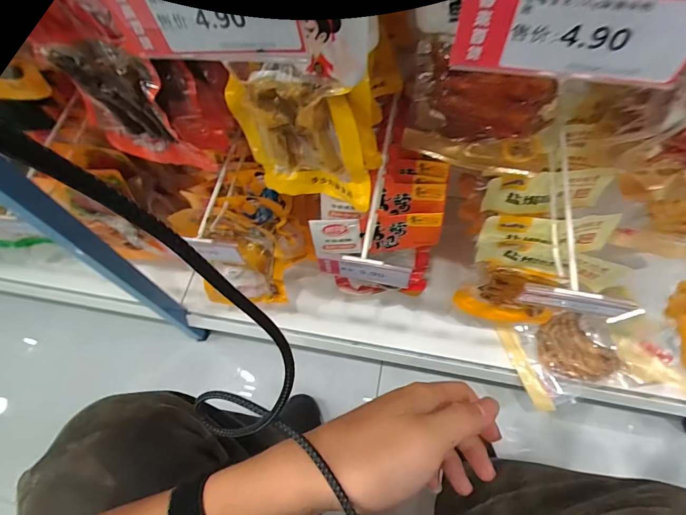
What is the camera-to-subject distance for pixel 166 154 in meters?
0.467

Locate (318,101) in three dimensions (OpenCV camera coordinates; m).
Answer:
(-0.019, -0.125, 0.320)

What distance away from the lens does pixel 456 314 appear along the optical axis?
2.344ft

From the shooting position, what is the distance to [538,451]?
72.1cm

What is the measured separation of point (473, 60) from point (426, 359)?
613 millimetres

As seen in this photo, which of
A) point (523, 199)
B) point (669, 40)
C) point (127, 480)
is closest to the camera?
point (669, 40)

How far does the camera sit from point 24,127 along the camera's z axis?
26.31 inches

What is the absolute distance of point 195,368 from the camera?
2.938 feet

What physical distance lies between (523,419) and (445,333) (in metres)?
0.229

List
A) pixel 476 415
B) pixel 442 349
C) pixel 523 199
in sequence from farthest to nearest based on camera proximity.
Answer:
pixel 442 349
pixel 523 199
pixel 476 415

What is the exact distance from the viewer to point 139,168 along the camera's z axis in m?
0.629

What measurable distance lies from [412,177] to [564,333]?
1.310 ft

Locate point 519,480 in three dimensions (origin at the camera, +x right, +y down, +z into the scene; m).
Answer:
(0.227, 0.287, 0.510)

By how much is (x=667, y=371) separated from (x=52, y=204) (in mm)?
832

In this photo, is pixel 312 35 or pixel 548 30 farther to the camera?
pixel 312 35

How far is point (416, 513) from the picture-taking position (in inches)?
26.22

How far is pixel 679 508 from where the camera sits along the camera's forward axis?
279mm

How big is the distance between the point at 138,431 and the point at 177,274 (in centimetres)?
51.9

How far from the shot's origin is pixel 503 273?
0.521m

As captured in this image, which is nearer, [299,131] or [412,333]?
[299,131]

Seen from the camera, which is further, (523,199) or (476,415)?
(523,199)

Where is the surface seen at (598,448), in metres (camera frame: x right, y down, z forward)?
(0.457, 0.341, 0.708)

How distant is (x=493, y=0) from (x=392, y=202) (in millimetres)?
366
